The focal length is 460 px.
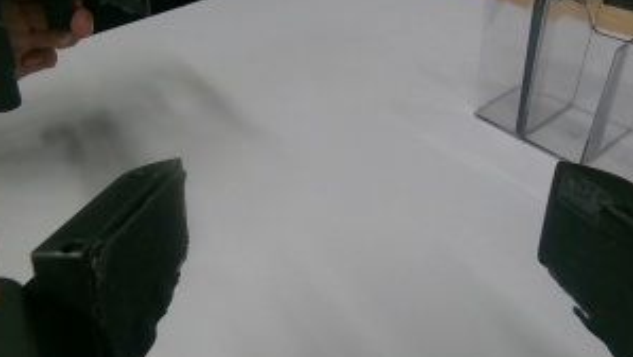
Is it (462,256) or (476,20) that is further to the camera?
(476,20)

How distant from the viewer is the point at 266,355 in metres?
0.217

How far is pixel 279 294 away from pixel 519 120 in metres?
0.192

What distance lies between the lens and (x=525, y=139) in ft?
1.004

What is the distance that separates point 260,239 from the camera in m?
0.271

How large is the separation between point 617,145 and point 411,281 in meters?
0.140

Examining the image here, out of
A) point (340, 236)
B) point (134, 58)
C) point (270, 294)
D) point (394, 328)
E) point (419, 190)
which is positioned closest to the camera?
point (394, 328)

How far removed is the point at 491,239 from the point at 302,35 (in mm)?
303

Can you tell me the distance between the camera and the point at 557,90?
26.8 cm

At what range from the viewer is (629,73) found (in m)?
0.229

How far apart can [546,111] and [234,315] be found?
21.8 cm

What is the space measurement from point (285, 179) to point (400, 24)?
0.802 feet

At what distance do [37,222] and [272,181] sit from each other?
0.158 meters

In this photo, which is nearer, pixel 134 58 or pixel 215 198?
pixel 215 198

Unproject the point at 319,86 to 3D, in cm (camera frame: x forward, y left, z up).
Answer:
(39.0, -0.3, 7.8)

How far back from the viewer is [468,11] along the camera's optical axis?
18.39 inches

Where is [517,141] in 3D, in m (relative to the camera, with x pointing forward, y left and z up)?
(0.309, -0.135, 0.025)

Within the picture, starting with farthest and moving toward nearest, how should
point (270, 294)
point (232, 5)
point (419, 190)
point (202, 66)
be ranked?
1. point (232, 5)
2. point (202, 66)
3. point (419, 190)
4. point (270, 294)

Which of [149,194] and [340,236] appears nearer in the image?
[149,194]

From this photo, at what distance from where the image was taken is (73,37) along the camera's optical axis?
0.316 metres

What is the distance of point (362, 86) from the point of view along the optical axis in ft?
1.254

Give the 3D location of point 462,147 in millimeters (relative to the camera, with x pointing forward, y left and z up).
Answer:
(310, -98, 21)

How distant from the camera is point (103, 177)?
0.332 metres
